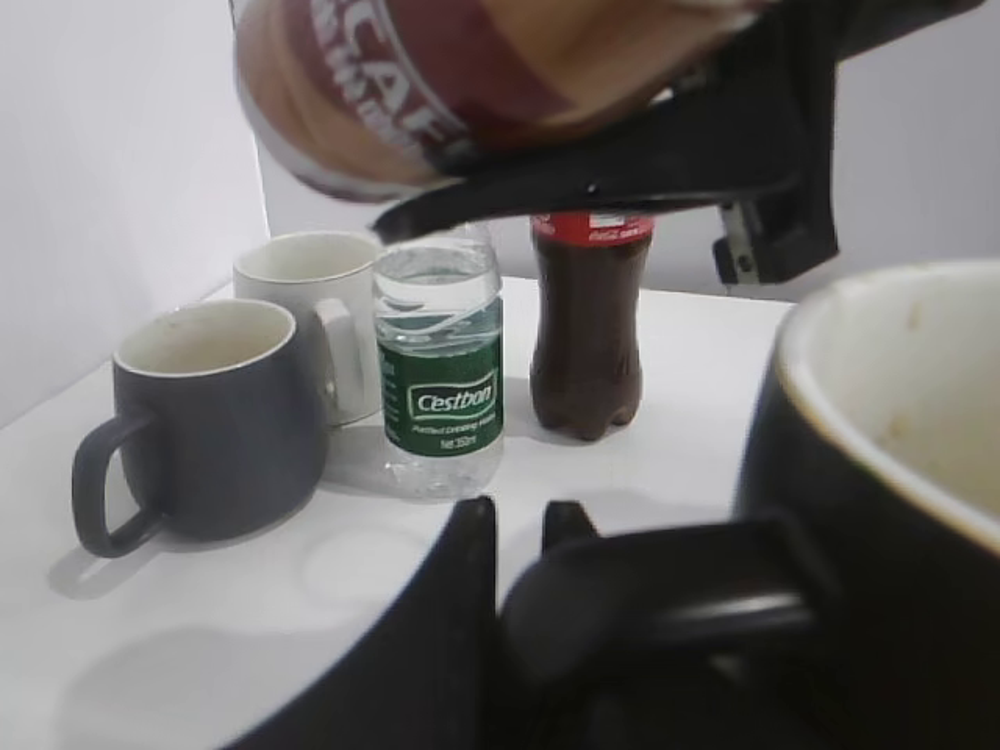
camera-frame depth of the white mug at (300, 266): 17.6 inches.
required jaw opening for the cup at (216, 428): 4.1 inches.
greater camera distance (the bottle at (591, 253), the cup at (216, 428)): The bottle.
